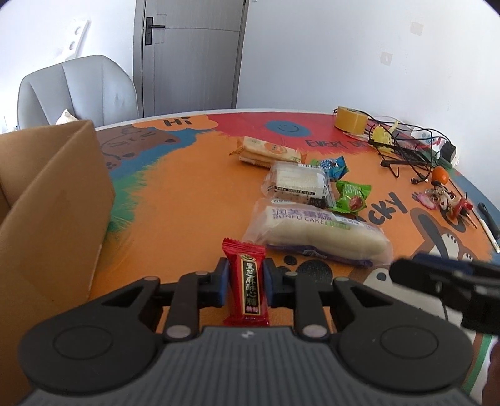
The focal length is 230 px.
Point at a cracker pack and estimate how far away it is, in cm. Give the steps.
Position in the image: (269, 151)
Endpoints: (263, 167), (269, 142)
Span in pixels = sqrt((269 - 263)**2 + (167 - 142)**2) = 26 px
True span ~ 3.4 cm
Depth = focal length * true span / span in pixels = 230 * 3.4 / 26 = 30.1 cm
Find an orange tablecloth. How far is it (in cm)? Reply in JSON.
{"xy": [187, 212], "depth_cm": 22.4}
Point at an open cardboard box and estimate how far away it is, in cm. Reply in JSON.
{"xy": [53, 200], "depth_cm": 9.2}
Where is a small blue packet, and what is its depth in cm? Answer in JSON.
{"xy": [334, 165], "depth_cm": 27.9}
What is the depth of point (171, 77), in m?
1.542
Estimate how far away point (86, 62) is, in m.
0.572
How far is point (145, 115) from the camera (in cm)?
164.8
